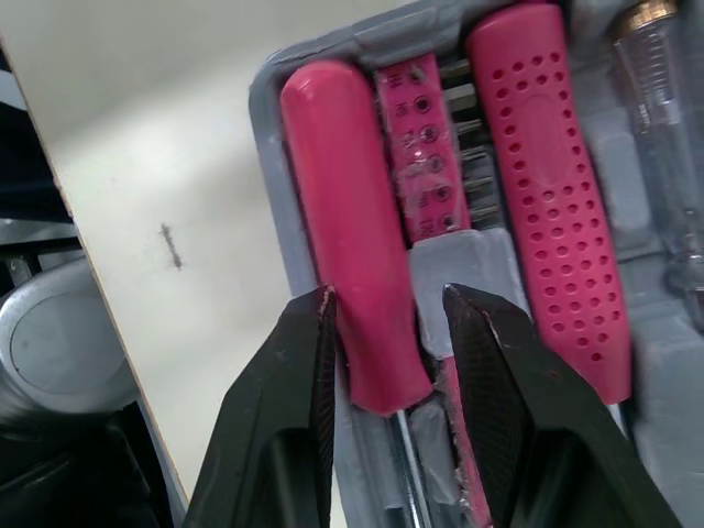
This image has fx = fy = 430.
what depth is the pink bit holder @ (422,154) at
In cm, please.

~11.3 centimetres.

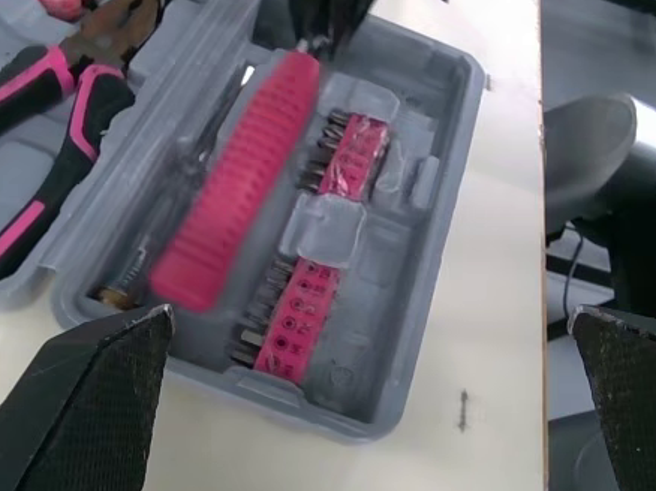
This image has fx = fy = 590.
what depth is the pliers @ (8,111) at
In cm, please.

~21.8 centimetres.

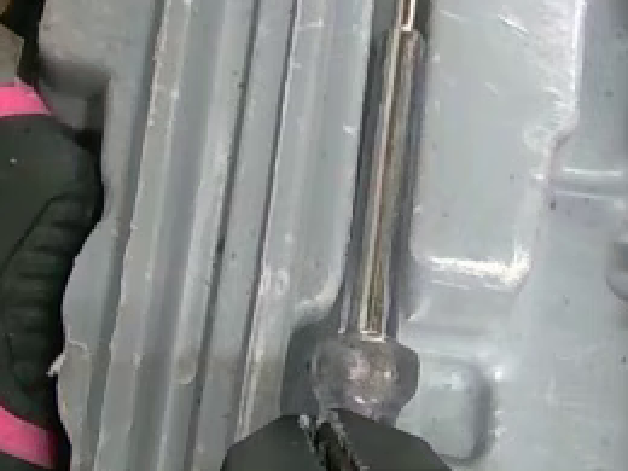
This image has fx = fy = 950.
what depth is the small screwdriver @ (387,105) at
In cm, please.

~12.1 centimetres.

